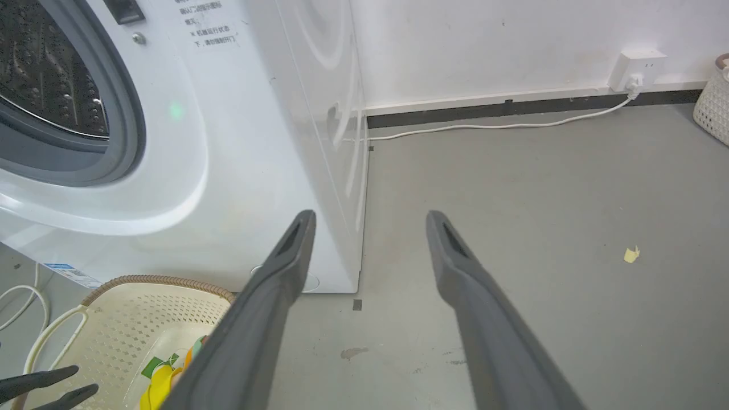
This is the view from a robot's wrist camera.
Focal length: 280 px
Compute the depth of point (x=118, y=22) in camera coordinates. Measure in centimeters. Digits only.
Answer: 19.5
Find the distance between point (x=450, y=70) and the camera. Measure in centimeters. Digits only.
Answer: 71.1
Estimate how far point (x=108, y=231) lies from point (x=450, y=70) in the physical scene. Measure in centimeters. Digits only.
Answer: 77.3
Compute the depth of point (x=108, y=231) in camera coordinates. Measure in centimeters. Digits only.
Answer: 39.6
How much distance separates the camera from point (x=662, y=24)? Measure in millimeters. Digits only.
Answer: 596
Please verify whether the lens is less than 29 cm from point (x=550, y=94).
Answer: Nope
